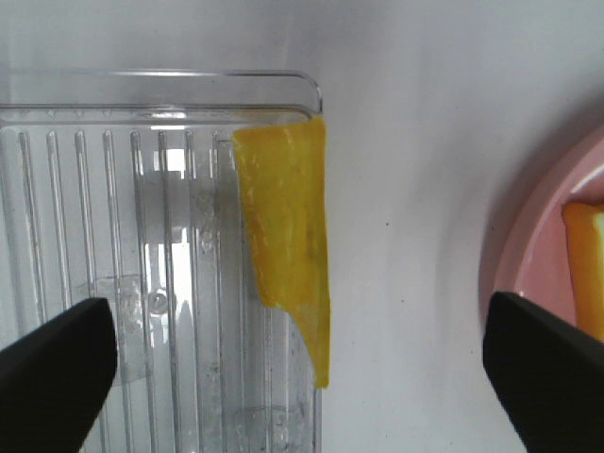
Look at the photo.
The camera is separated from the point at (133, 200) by 20.3 cm.
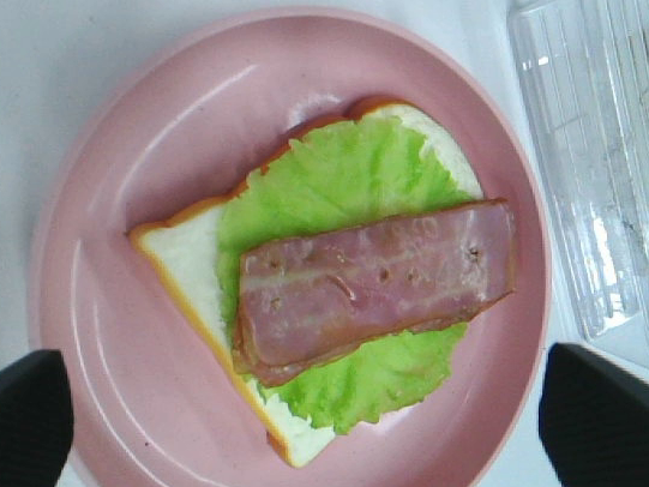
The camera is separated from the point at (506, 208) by 25.1 cm.
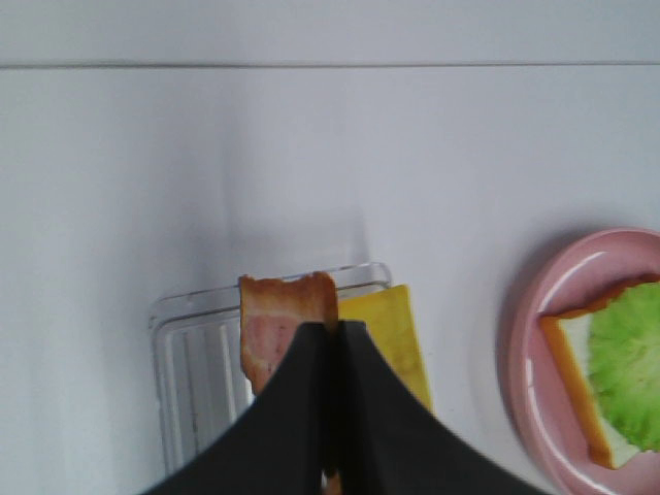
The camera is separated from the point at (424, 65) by 37.6 cm.
